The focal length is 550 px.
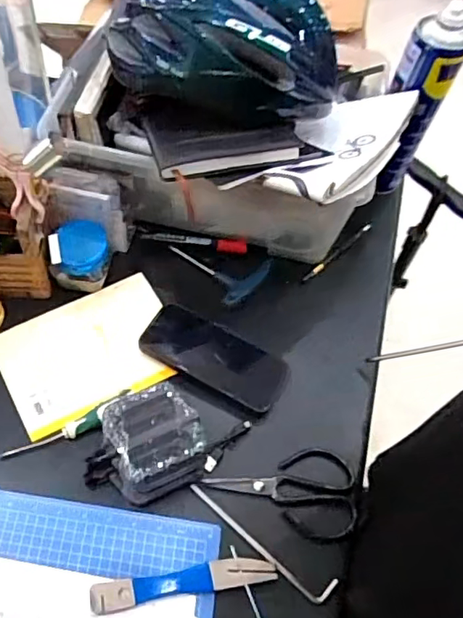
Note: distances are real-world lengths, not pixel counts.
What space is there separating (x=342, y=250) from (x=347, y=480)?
1.005 feet

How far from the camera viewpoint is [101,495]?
1.789 feet

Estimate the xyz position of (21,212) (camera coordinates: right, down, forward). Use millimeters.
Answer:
(-224, -103, 564)

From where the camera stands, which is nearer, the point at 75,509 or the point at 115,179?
the point at 75,509

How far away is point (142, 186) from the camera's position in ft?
2.19

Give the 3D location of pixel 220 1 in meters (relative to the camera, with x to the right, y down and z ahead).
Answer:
(-0.014, -0.300, 0.557)

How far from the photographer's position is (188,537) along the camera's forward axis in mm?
528

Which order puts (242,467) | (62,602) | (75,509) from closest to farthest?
(62,602) → (75,509) → (242,467)

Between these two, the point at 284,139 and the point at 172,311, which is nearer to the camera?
the point at 284,139

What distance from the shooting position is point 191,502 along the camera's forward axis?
1.797 ft

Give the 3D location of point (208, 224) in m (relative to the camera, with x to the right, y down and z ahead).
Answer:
(-0.032, -0.109, 0.723)

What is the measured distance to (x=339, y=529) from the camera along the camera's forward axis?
0.55 meters

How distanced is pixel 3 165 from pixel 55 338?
0.22 m

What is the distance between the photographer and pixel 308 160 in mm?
607

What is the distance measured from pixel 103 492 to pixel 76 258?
26.5 cm

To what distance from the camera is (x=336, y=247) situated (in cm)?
75.0

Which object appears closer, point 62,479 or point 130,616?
point 130,616

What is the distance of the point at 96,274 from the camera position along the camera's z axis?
0.64 meters

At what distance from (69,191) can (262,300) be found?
0.27 meters

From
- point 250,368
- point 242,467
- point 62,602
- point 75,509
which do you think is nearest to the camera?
point 62,602

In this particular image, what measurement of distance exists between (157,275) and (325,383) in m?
0.24

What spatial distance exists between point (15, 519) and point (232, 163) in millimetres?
419

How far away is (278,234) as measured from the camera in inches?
27.94
